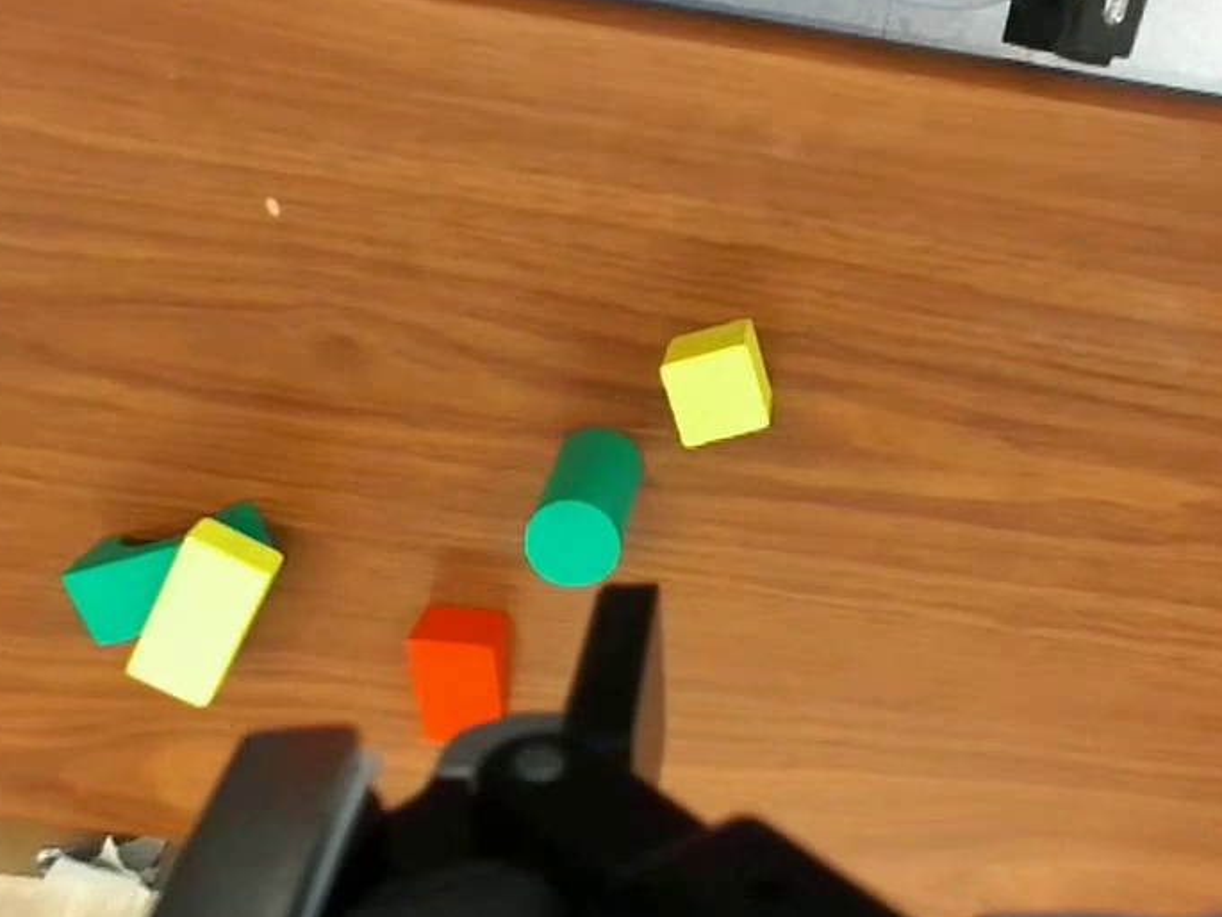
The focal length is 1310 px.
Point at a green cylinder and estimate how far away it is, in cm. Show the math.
Pixel: (589, 507)
Edges: (540, 496), (628, 520)
Apparent size = sqrt((628 - 540)**2 + (520 - 496)**2) = 91 px
Physical size ~ 2.7 cm
Depth = focal length * physical size / apparent size = 1310 * 2.7 / 91 = 38.9 cm
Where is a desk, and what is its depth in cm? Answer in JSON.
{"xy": [1087, 286], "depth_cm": 42.7}
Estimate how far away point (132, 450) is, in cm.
46.2
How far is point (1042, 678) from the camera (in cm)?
48.6
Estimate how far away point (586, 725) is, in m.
0.121
